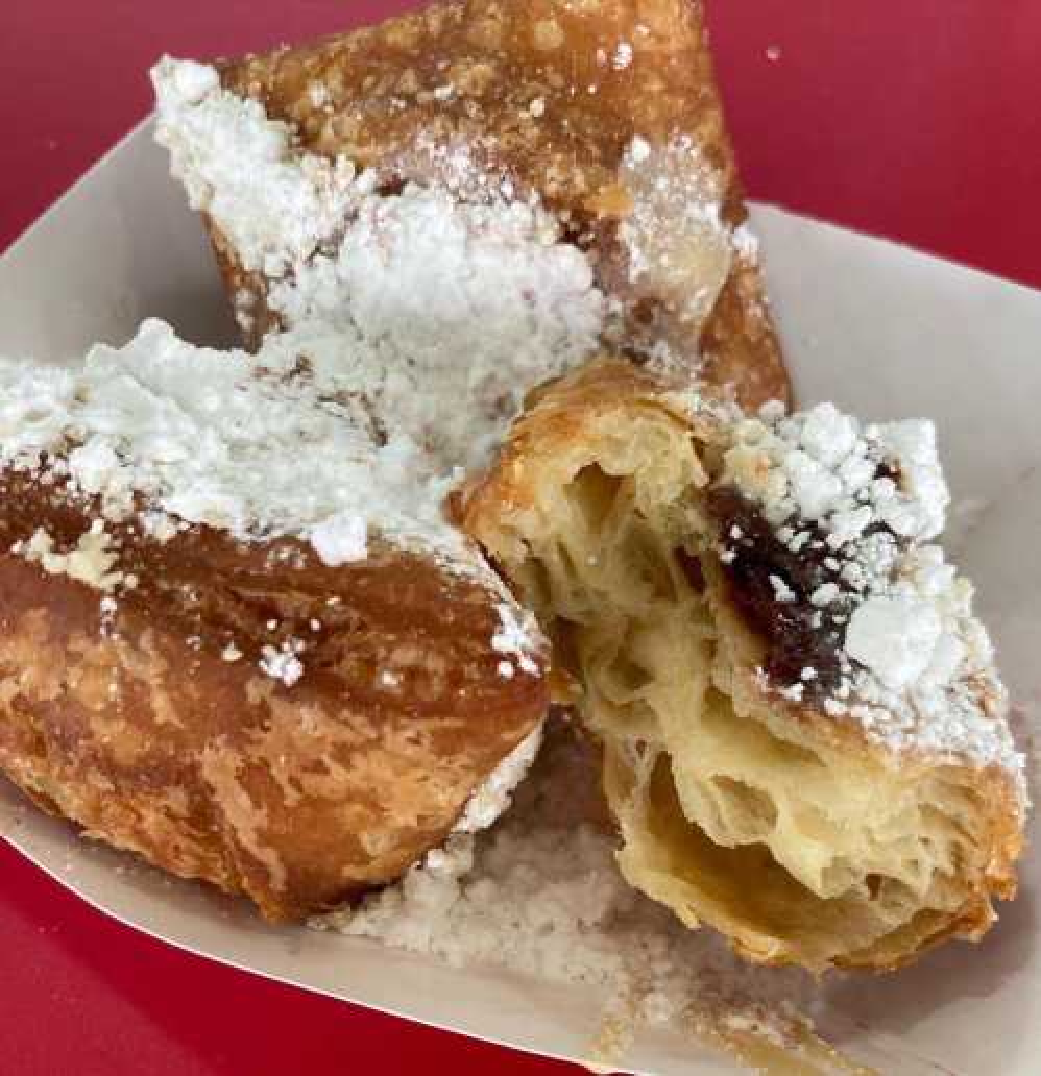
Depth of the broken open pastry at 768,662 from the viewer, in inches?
9.4

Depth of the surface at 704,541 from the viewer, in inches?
9.8

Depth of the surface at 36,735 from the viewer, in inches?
9.6

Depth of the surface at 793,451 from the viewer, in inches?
9.8

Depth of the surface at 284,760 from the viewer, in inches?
9.1

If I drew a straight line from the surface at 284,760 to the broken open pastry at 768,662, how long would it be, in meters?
0.051

